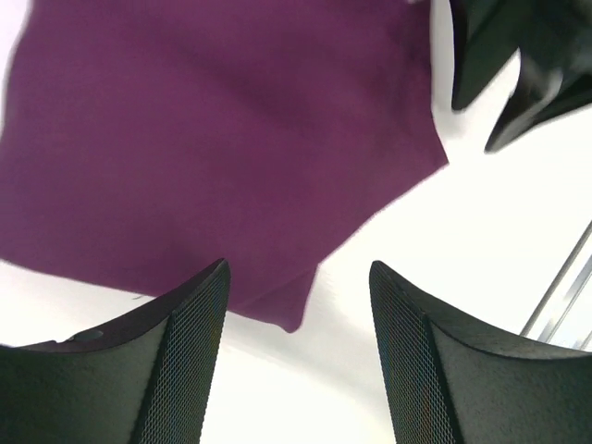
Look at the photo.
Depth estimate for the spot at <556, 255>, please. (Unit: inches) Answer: The camera is 11.4 in from the spot at <556, 255>.
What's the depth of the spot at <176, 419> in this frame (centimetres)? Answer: Roughly 8.8 cm.
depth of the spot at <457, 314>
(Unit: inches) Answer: Estimated at 3.7 in.
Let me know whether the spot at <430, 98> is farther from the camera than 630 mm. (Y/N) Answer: N.
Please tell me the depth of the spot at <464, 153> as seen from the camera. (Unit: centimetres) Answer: Close to 27.4 cm.
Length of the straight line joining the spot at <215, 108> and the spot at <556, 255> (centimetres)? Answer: Roughly 28.6 cm.
